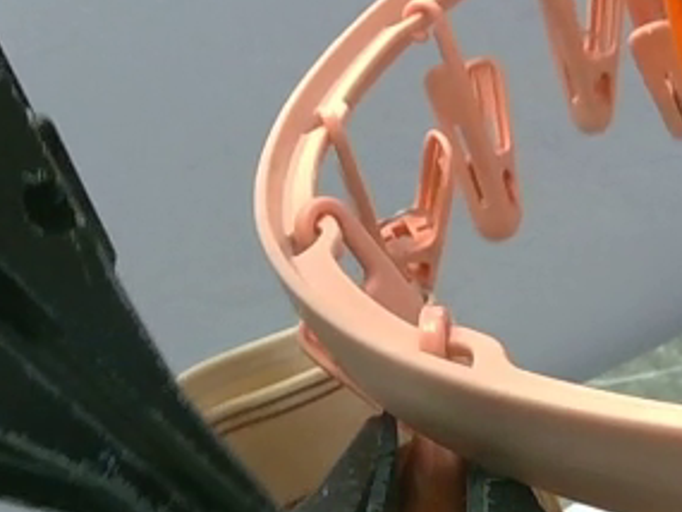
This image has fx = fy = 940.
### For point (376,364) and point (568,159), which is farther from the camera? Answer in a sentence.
That would be point (568,159).

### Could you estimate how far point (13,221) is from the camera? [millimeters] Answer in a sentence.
It's roughly 155 mm from the lens.

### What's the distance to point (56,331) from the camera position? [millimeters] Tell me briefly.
Around 160 mm.

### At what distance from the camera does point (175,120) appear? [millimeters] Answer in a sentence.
It's about 595 mm away.

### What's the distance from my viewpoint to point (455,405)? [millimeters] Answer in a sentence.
It's about 121 mm away.

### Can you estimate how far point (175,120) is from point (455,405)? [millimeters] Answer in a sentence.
It's about 498 mm.

